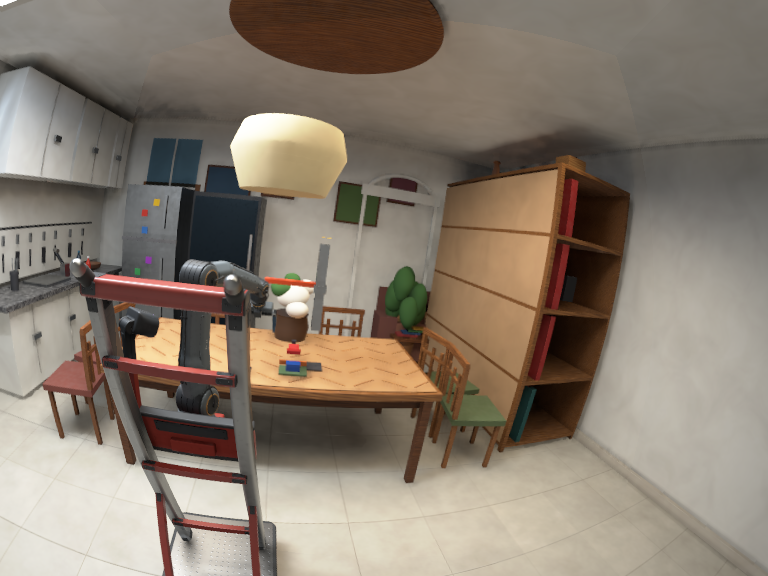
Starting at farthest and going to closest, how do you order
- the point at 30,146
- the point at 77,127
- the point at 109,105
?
the point at 109,105 → the point at 77,127 → the point at 30,146

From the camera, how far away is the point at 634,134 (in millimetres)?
2256

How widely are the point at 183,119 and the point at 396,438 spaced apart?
474.0 centimetres

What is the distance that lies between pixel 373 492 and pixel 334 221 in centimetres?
343.2

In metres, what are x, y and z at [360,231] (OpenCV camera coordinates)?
(-0.321, -0.773, 4.650)

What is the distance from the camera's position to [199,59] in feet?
6.902

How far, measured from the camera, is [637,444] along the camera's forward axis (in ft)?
7.373

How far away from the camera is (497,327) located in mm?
3049

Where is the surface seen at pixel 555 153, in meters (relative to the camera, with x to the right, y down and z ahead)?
(2.021, -1.585, 3.490)

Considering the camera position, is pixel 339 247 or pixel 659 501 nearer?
pixel 659 501

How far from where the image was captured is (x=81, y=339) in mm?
1598

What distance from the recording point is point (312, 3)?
4.491 ft

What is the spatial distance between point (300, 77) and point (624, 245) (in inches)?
132.44

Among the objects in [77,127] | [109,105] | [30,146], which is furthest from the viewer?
[109,105]

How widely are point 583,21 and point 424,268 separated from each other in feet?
13.128

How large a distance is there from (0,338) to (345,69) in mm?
3702

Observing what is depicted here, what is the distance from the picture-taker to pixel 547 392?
341.8cm

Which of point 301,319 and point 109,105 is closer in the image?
point 301,319

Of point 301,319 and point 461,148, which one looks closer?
point 301,319

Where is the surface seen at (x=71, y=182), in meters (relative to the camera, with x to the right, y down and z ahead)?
(-3.434, -1.159, 2.537)

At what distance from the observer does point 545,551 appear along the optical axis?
1.541 meters

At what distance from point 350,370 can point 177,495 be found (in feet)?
4.818

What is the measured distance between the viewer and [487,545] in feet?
5.355
